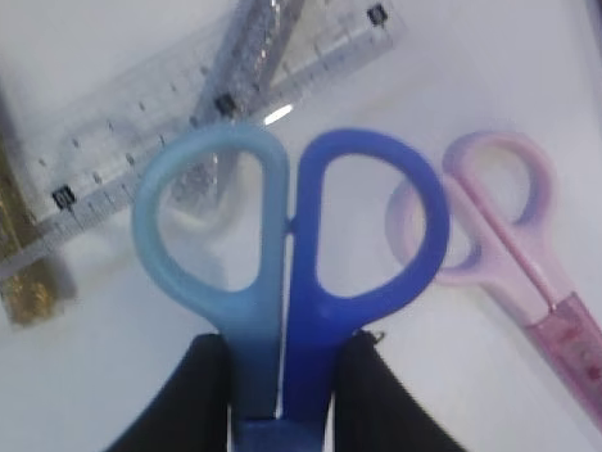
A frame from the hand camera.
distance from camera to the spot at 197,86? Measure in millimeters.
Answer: 182 millimeters
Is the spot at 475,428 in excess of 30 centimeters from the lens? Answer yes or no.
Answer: No
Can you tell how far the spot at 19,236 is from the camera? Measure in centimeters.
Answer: 16.7 centimeters
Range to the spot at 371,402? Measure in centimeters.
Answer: 9.3 centimeters
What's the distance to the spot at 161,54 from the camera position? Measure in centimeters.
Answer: 18.2 centimeters
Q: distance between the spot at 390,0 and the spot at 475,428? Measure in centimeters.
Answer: 13.1 centimeters
